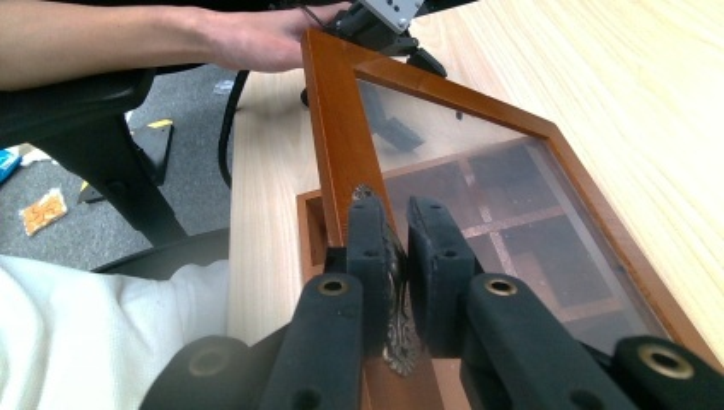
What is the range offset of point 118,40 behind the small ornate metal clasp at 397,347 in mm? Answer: about 216 mm
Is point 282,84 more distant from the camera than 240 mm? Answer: yep
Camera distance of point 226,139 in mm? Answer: about 463 mm
